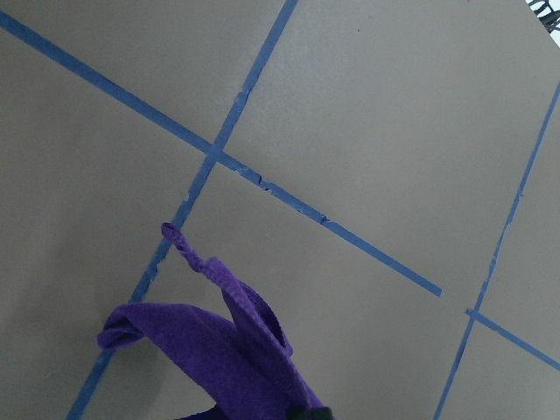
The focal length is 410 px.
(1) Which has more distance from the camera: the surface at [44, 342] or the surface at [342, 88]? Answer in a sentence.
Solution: As for the surface at [342, 88] and the surface at [44, 342], the farther away is the surface at [342, 88].
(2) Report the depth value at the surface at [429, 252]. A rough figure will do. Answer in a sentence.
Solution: The camera is separated from the surface at [429, 252] by 475 mm.
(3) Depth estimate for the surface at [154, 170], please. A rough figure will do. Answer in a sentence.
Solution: In this image, the depth of the surface at [154, 170] is roughly 323 mm.
